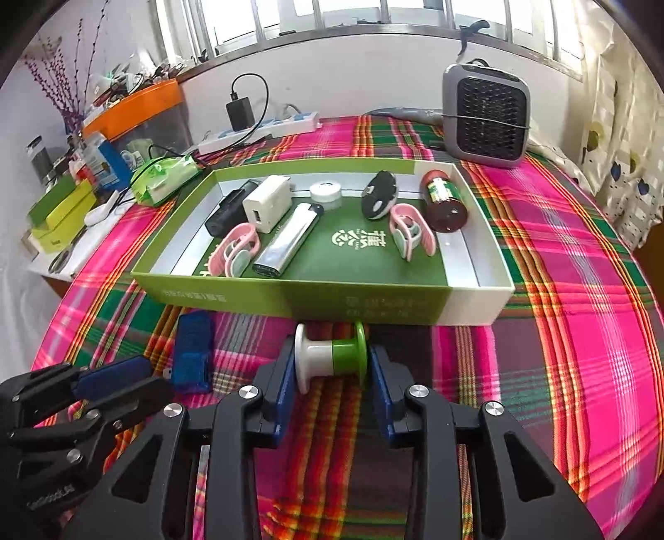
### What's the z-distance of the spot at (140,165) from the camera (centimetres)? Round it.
Its depth is about 45 centimetres.

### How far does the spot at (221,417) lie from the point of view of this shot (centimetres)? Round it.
Somewhere near 6 centimetres.

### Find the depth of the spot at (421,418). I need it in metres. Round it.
About 0.07 metres from the camera.

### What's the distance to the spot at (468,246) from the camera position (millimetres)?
The depth is 170 millimetres.

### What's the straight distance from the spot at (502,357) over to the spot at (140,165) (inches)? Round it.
Looks like 29 inches.

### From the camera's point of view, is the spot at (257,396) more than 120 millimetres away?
No.

